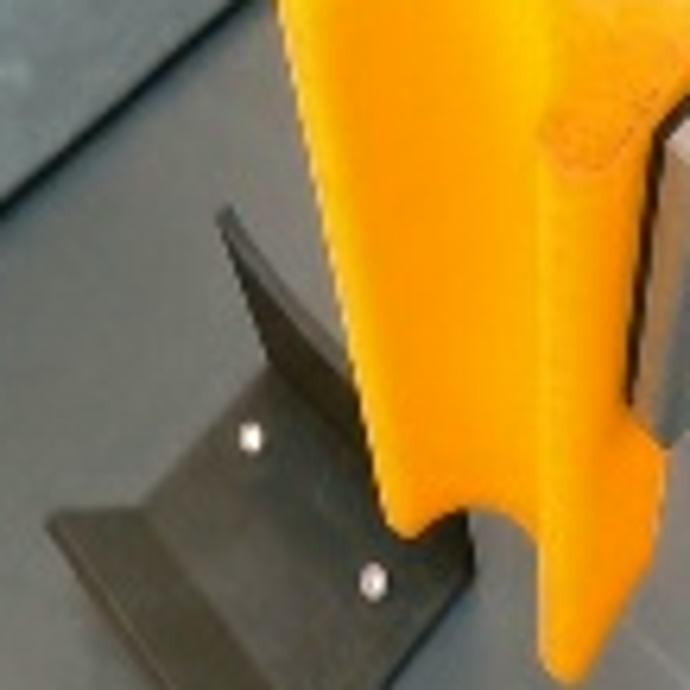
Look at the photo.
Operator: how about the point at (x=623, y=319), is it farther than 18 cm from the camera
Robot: no
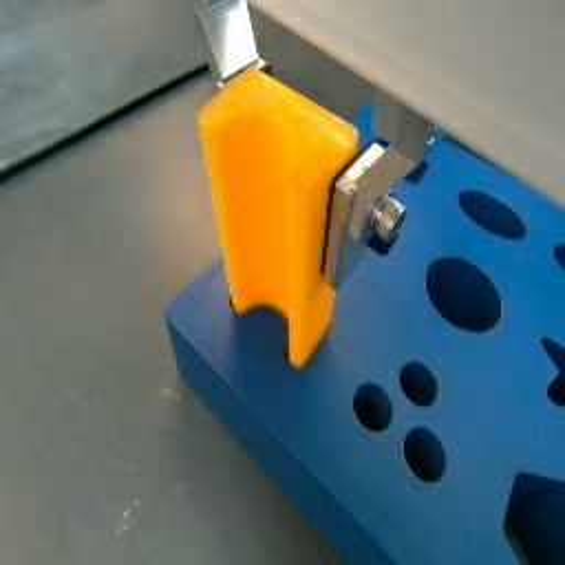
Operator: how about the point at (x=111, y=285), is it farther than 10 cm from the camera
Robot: yes
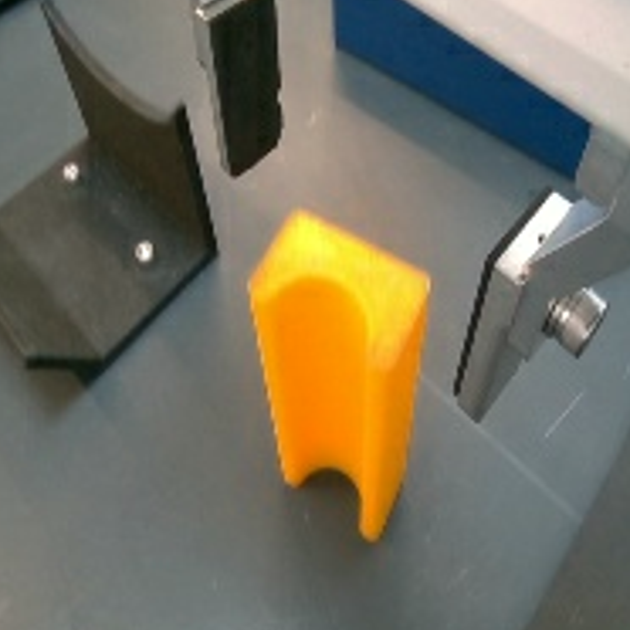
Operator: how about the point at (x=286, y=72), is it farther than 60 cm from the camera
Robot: no
